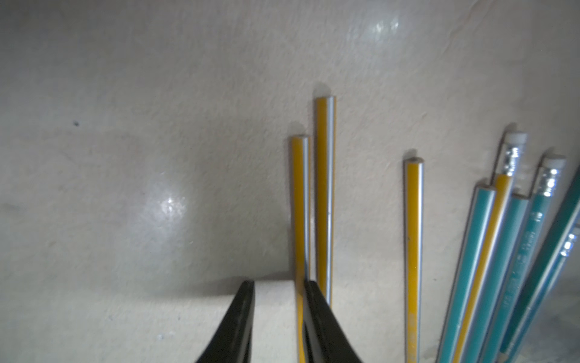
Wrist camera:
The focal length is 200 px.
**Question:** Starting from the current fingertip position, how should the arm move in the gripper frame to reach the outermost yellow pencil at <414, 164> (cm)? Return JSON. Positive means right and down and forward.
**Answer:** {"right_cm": 5.8, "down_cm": -5.3, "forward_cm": 2.0}

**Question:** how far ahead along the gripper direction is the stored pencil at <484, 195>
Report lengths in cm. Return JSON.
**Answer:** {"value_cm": 2.5}

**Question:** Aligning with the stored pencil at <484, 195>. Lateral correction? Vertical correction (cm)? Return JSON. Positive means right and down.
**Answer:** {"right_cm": 10.2, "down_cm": -3.4}

